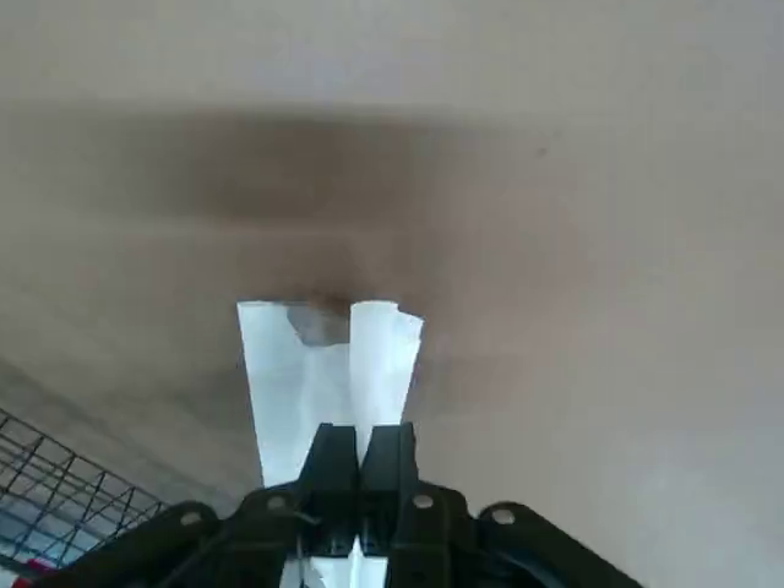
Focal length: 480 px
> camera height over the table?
16.1 centimetres.
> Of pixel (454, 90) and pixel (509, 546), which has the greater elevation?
Pixel (509, 546).
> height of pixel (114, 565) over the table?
10.3 centimetres.
